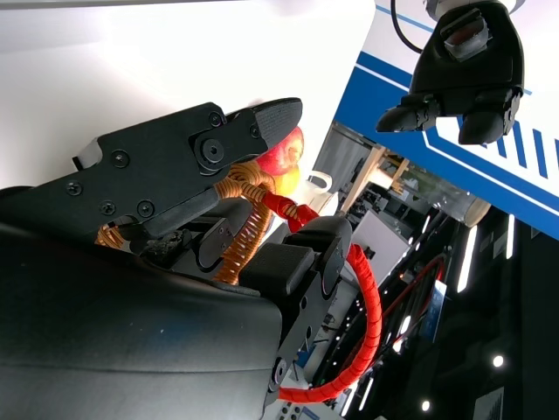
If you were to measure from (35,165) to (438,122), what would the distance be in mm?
1285

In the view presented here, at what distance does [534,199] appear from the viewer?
1196 mm

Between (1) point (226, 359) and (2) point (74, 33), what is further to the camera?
(2) point (74, 33)

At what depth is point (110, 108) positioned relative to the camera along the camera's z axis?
0.23m

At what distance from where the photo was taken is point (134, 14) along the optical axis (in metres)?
0.20

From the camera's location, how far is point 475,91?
29.0cm

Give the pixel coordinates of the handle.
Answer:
(370, 306)

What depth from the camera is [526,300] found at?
376.2 centimetres

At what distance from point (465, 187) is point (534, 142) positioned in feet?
0.89

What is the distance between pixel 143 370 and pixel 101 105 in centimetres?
20.3

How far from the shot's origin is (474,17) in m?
0.28

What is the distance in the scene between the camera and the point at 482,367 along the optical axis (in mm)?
3675

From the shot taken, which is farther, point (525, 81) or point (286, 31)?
point (525, 81)

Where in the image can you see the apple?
[284, 157]

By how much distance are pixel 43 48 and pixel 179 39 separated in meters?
0.10

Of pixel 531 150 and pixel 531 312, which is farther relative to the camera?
pixel 531 312

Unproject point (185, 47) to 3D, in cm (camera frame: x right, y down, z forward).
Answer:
(-7.2, -12.2, 25.4)

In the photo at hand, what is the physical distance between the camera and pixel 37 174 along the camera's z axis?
202 millimetres

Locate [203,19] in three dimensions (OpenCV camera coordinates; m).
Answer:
(-0.058, -0.143, 0.254)
